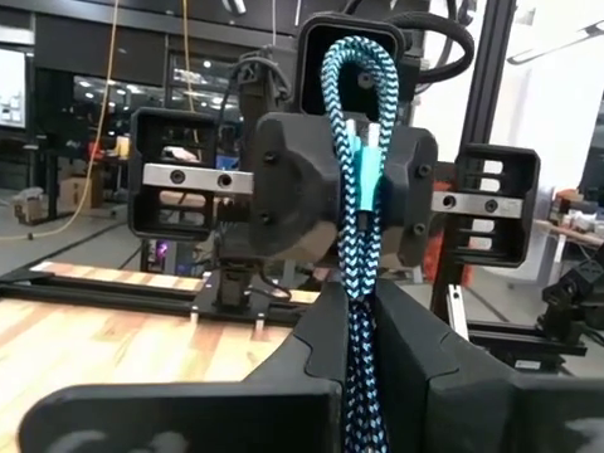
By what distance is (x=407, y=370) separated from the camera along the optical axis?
0.07 meters

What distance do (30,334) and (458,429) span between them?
0.67 metres

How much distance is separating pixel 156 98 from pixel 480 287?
3.83 metres

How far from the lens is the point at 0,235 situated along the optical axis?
11.935 feet

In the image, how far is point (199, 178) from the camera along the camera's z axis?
193 millimetres

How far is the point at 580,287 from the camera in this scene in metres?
0.68

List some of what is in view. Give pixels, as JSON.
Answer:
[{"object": "teal-green cable", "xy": [354, 215]}]

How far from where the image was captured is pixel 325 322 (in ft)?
0.26

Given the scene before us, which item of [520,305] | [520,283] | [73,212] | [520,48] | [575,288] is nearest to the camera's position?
[575,288]

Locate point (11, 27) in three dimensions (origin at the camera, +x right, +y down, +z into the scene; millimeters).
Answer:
(-2929, -2017, 4212)

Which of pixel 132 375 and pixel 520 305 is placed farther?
pixel 520 305

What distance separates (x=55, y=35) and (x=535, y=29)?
467.5 cm

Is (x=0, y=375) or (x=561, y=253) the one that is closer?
(x=0, y=375)

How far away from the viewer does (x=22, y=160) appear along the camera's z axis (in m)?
4.71

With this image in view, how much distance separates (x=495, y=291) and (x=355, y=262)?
4.24 meters

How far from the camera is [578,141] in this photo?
3.75 metres

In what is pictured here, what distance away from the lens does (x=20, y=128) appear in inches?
170.18

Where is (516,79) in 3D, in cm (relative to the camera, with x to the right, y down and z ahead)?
(201.9, -137.9, 374.3)
